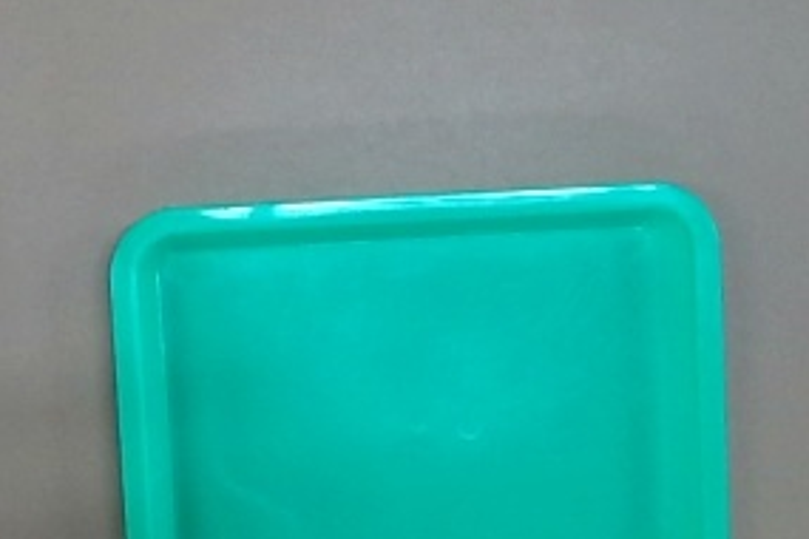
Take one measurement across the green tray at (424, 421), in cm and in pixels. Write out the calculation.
Physical size ~ 32.9 cm
Edges: (123, 450), (721, 417)
Size in the image = sqrt((721 - 123)**2 + (450 - 417)**2) = 599 px
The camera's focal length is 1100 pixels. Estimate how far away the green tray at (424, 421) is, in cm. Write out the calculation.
Distance from the camera = focal length * physical size / size in the image = 1100 * 32.9 / 599 = 60.4 cm
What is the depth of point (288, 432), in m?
0.626
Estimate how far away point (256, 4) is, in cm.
61.1
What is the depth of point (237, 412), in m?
0.625
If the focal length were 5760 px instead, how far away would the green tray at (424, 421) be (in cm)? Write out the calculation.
Distance from the camera = focal length * physical size / size in the image = 5760 * 32.9 / 599 = 316.4 cm
